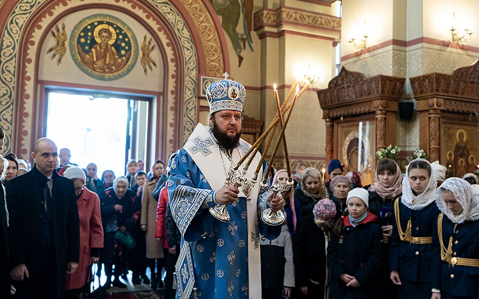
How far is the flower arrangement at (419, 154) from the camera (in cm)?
808.6
